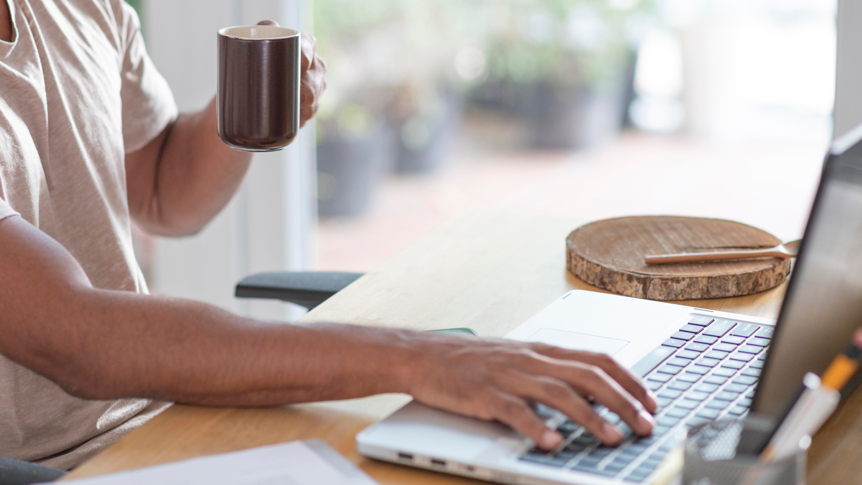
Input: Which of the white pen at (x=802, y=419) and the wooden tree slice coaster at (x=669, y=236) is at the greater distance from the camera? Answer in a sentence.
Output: It would be the wooden tree slice coaster.
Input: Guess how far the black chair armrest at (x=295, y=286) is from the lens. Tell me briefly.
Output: Looks like 4.4 feet.
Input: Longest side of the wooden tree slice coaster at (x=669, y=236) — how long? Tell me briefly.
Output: Best guess, 0.7 feet.
